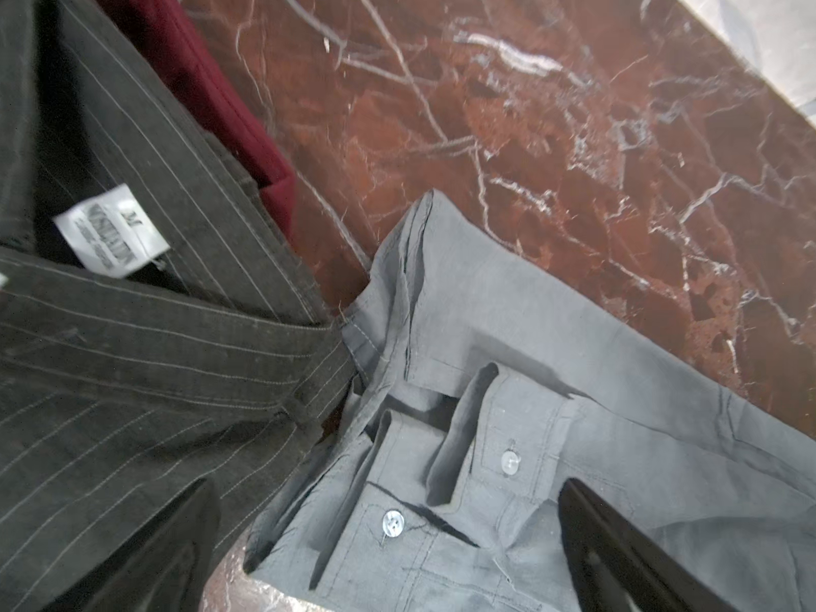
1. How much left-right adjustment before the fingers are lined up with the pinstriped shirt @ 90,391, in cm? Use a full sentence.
The lateral move that lines the hand up with the pinstriped shirt @ 90,391 is 10.1 centimeters to the left.
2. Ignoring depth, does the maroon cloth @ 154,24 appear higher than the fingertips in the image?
Yes.
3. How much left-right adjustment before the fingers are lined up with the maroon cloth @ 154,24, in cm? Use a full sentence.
The lateral move that lines the hand up with the maroon cloth @ 154,24 is 12.1 centimeters to the left.
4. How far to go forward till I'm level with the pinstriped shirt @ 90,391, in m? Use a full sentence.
The gripper's remaining advance to be level with the pinstriped shirt @ 90,391 is 0.032 meters.
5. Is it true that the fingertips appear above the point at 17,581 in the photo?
Yes.
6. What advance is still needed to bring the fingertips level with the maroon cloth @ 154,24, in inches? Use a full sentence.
Depth-wise, along the approach, the maroon cloth @ 154,24 lies in front of the fingers by 6.5 inches.
